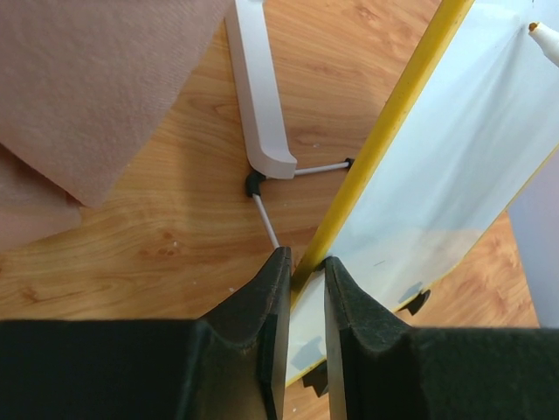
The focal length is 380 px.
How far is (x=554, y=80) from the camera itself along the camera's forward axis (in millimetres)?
173

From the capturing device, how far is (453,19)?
0.092m

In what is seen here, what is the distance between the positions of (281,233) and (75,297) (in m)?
0.153

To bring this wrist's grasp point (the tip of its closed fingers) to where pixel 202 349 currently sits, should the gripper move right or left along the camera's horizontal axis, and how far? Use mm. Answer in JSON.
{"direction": "left", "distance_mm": 19}

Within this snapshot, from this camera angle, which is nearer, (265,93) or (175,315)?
(175,315)

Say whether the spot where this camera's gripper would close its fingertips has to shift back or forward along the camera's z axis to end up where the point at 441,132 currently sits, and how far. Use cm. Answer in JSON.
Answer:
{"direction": "back", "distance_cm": 1.8}

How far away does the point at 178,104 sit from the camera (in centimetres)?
27.7

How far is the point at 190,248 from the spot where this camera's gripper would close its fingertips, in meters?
0.128

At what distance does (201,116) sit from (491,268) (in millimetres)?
521

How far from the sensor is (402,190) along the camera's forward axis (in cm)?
13.9

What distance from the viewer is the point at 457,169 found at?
0.544 ft

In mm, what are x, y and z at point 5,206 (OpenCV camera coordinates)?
(-45, -1, 66)

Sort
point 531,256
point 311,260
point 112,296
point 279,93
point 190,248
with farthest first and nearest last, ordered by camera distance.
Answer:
point 531,256 > point 279,93 > point 190,248 > point 112,296 > point 311,260

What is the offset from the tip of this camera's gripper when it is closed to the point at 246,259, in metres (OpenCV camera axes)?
(-0.035, 0.016, 0.133)

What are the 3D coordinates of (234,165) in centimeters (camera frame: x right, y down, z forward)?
(-3.4, -3.4, 29.6)

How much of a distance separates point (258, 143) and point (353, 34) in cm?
26.5

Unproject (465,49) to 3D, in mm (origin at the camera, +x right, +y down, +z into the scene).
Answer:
(54, -46, 104)

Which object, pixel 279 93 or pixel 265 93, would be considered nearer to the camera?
pixel 265 93

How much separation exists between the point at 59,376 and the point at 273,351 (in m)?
0.049

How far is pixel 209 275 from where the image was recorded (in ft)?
0.851

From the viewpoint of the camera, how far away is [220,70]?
310mm

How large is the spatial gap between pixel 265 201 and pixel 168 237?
0.088 meters

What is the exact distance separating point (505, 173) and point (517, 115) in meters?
0.070

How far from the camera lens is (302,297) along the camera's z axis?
0.139 metres

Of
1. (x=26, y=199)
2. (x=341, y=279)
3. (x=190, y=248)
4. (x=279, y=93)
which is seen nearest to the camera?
(x=26, y=199)

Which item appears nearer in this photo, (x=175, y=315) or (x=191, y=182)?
(x=175, y=315)

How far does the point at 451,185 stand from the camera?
176mm
